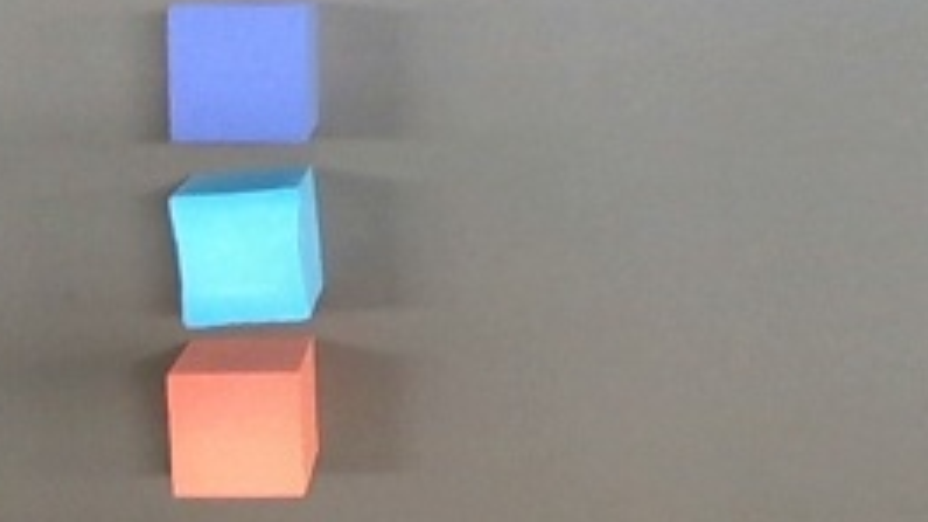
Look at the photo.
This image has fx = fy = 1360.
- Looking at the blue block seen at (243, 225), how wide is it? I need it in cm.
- My estimate is 6.2cm.
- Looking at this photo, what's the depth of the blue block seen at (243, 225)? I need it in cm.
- Approximately 60.9cm.
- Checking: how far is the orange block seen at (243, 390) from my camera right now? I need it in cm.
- 62.4cm, roughly.
